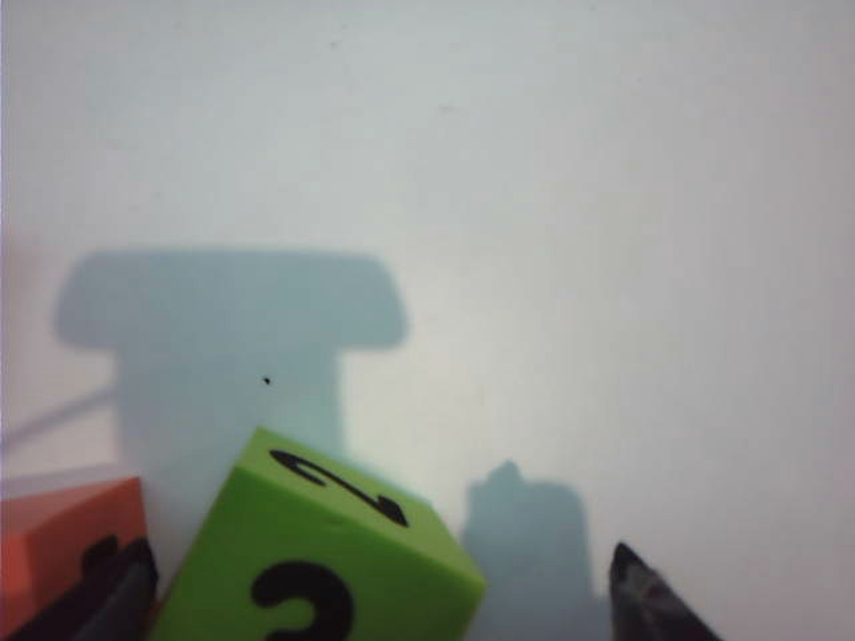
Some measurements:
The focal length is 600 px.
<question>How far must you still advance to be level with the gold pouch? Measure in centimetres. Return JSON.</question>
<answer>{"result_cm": null}</answer>
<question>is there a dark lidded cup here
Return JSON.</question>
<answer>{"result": false}</answer>
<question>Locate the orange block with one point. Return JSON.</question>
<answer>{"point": [67, 534]}</answer>
